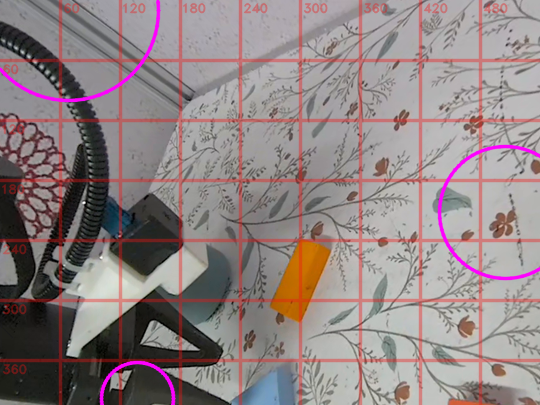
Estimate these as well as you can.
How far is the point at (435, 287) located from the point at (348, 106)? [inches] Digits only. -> 8.5
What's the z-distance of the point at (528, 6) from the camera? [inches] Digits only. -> 12.7
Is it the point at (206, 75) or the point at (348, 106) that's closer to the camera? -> point at (348, 106)
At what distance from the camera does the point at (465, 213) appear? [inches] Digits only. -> 11.3
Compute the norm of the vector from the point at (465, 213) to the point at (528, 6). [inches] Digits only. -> 5.9
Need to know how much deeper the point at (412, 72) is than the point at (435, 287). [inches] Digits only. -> 4.6
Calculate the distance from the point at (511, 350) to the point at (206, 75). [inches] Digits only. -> 27.6
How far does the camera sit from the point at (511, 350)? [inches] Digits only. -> 8.8
